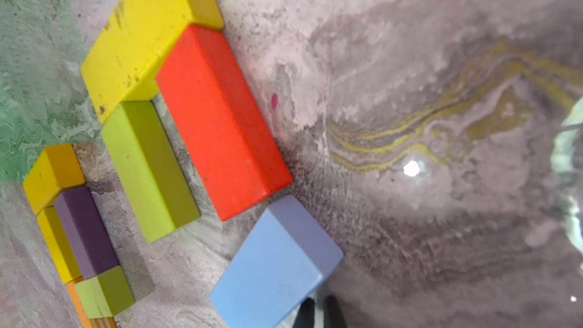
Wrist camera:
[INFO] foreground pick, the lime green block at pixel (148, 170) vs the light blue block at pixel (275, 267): light blue block
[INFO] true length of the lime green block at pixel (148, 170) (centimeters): 6.0
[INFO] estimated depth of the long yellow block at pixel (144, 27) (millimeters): 95
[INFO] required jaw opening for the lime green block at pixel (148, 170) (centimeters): 3.2
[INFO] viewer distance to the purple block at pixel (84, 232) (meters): 0.180
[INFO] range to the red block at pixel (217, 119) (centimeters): 8.5
